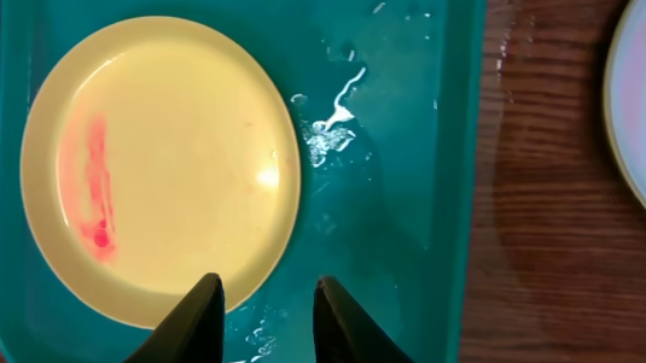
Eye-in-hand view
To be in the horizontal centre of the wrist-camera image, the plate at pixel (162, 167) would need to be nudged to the right.
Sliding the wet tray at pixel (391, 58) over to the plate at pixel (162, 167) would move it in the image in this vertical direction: down.
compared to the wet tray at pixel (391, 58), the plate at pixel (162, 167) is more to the left in this shot.
